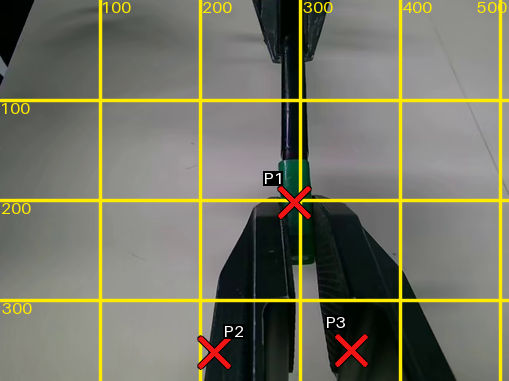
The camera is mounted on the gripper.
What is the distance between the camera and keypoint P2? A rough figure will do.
approximately 5 centimeters

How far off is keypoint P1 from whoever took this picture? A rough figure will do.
approximately 9 centimeters

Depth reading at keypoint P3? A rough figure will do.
approximately 6 centimeters

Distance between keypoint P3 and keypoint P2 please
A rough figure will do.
approximately 3 centimeters

